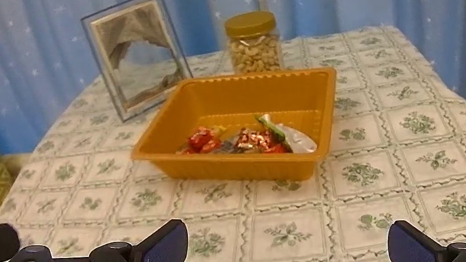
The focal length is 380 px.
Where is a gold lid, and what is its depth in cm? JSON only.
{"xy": [251, 24], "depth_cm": 64.7}
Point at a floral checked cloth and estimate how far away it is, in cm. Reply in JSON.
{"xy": [415, 160], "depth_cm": 48.6}
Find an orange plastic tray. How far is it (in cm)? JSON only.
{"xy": [169, 135], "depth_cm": 57.0}
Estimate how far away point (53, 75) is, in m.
1.004
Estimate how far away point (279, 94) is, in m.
0.617
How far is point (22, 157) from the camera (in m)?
1.027
